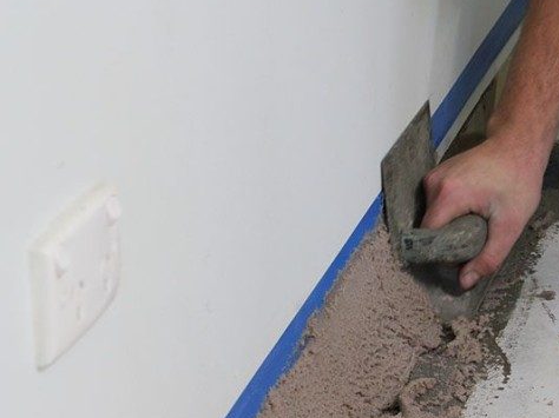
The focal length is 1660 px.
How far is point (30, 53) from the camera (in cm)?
108.1
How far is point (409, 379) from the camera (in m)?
1.611
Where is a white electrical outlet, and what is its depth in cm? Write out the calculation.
Pixel: (74, 272)
Opposite edges: (44, 366), (103, 185)
Apparent span = √((103 - 44)² + (366 - 185)²) = 190 px
True span ≈ 13.0 cm
Depth = focal length × true span / apparent span = 1660 × 13.0 / 190 = 113.6 cm
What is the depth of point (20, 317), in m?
1.098
